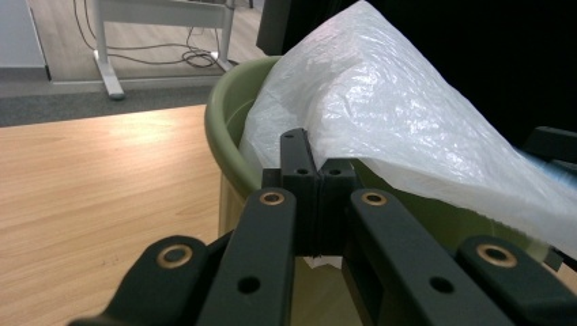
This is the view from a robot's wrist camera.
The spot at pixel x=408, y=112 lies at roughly 14 cm from the camera.
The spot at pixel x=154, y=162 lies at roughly 39 cm from the camera.
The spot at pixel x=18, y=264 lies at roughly 25 cm from the camera.
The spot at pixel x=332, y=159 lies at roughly 10 cm from the camera.
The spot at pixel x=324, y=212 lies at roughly 9 cm from the camera.
